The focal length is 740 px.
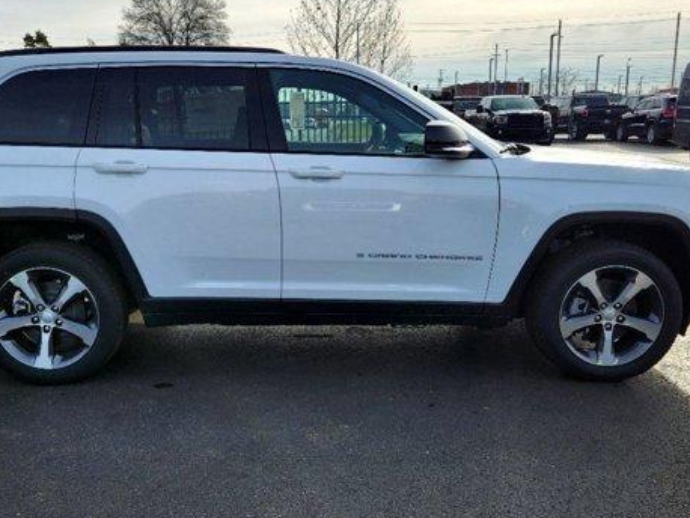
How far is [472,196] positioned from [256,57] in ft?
4.82

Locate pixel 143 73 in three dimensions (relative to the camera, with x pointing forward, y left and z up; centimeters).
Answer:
(421, 115, 106)

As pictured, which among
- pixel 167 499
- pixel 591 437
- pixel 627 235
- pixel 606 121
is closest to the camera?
pixel 167 499

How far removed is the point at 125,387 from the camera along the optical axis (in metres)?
4.31

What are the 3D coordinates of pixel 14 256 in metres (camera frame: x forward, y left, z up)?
(4.17, 1.89, 0.01)

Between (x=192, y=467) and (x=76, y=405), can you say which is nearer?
(x=192, y=467)

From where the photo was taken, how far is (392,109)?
13.9ft

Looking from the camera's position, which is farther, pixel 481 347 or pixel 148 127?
pixel 481 347

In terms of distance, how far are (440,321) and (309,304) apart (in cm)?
77

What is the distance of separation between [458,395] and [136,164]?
2.23 metres

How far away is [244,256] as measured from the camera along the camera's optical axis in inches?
165

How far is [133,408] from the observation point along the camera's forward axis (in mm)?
4016

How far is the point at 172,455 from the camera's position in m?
3.48

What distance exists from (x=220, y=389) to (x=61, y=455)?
42.5 inches

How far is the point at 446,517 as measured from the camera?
3001 millimetres

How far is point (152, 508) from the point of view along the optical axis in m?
3.01

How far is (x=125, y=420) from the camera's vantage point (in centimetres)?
386

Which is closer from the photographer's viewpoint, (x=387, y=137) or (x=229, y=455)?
(x=229, y=455)

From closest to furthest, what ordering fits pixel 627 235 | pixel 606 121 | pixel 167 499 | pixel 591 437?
pixel 167 499
pixel 591 437
pixel 627 235
pixel 606 121

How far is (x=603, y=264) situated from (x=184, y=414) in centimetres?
250

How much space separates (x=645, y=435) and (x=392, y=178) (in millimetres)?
1851

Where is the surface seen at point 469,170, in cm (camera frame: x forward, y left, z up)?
(417, -69, 49)

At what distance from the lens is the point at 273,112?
421 centimetres
